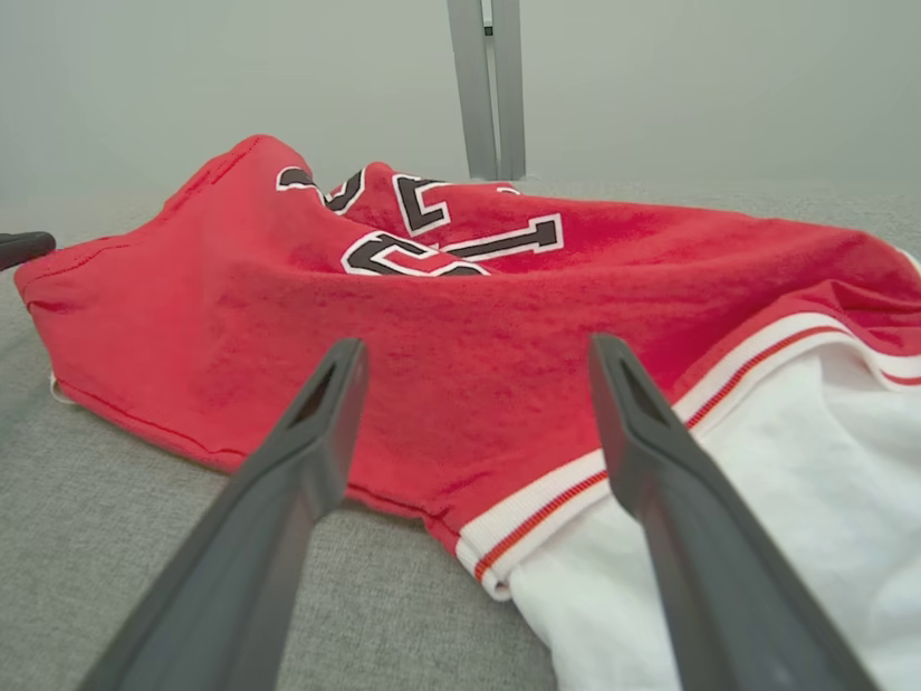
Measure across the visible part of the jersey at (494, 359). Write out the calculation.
True span ≈ 13.1 cm
Edge pixels: (462, 562), (521, 194)
Apparent span = √((521 - 462)² + (562 - 194)²) = 373 px
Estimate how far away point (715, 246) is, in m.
0.177
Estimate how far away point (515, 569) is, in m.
0.141
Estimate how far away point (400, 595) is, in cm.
16.2
